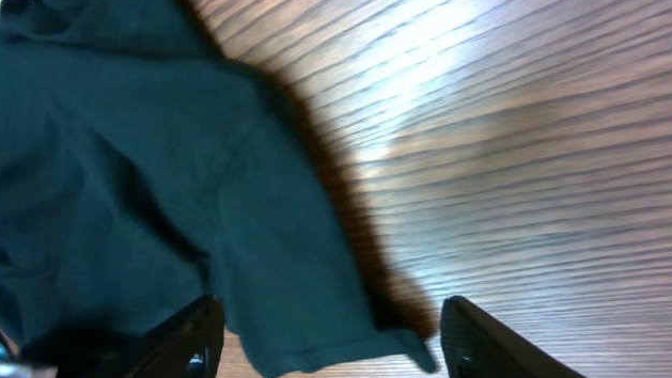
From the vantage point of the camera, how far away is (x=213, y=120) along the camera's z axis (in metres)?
0.21

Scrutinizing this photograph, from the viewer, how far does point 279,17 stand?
18.6 centimetres

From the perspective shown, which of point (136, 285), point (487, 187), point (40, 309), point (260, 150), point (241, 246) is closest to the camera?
point (487, 187)

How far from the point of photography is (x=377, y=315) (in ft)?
0.74

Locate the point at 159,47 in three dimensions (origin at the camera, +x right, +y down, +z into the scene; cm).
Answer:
(-11.0, -8.9, 21.3)

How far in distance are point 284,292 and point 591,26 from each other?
0.22 metres

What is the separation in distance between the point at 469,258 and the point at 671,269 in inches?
3.46

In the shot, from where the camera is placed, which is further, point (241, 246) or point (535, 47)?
point (241, 246)

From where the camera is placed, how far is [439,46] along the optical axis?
16.5 cm

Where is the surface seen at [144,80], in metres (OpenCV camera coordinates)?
(-0.123, -0.070, 0.218)

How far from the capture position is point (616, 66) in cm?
14.5

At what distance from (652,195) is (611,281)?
0.05 meters

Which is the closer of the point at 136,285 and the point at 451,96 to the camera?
the point at 451,96

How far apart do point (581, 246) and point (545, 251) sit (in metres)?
0.02

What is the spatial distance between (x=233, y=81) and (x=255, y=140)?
0.04 m

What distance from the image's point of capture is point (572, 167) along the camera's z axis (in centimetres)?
16.3

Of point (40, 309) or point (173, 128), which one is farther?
point (40, 309)

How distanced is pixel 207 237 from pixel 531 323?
21.5 cm

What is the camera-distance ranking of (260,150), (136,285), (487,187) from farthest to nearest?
(136,285) > (260,150) > (487,187)

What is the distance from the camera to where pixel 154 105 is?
0.22m

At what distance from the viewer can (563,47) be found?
0.15 m

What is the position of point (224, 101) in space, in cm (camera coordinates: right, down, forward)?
(-6.6, -5.1, 20.3)

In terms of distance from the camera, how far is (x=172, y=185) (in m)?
0.24
